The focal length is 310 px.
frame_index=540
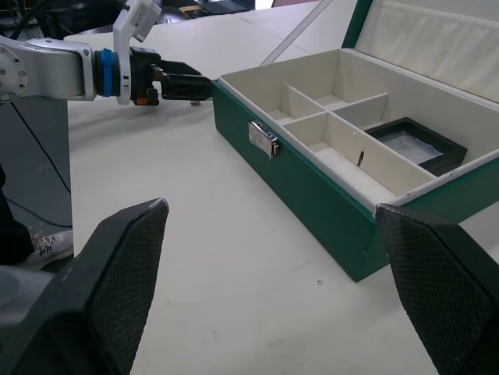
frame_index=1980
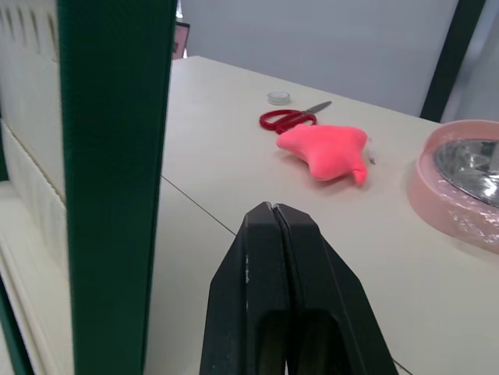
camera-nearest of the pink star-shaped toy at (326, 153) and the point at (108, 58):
point at (108, 58)
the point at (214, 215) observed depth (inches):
11.7
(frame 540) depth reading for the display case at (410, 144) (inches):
11.3
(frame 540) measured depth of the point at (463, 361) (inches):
2.5
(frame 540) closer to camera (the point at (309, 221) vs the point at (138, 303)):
point at (138, 303)
